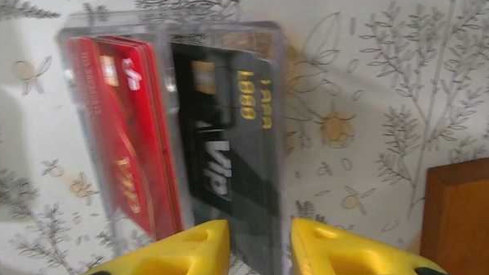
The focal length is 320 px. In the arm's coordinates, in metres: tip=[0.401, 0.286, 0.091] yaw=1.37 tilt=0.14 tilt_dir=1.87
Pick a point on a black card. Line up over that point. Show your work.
Black card: at (226, 135)
Spot straight below the gripper: (254, 204)
Error right in the image ~ -0.009 m
Error up in the image ~ 0.022 m
Image right, in the arm's axes = (cos(yaw), sin(yaw)) = (cos(1.37), sin(1.37)) = (0.199, 0.980)
Image up, in the arm's axes = (-sin(yaw), cos(yaw)) = (-0.980, 0.199)
Move = error right * image right + error up * image up = -0.009 * (0.199, 0.980) + 0.022 * (-0.980, 0.199) = (-0.023, -0.004) m
New position = tip + move = (0.401, 0.286) + (-0.023, -0.004) = (0.378, 0.282) m
Length of the move = sqrt((-0.023)**2 + (-0.004)**2) = 0.023 m
Already lined up (within 0.02 m)? 0.023 >= 0.02, so no
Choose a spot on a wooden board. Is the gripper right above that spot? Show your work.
Wooden board: at (476, 226)
Spot straight below the gripper: (254, 204)
Error right in the image ~ 0.130 m
Error up in the image ~ -0.060 m
Image right, in the arm's axes = (cos(yaw), sin(yaw)) = (cos(1.37), sin(1.37)) = (0.199, 0.980)
Image up, in the arm's axes = (-sin(yaw), cos(yaw)) = (-0.980, 0.199)
Move = error right * image right + error up * image up = 0.130 * (0.199, 0.980) + (-0.060) * (-0.980, 0.199) = (0.085, 0.115) m
New position = tip + move = (0.401, 0.286) + (0.085, 0.115) = (0.486, 0.401) m
Length of the move = sqrt(0.085**2 + 0.115**2) = 0.143 m
Lined up (within 0.02 m)? 0.143 >= 0.02, so no
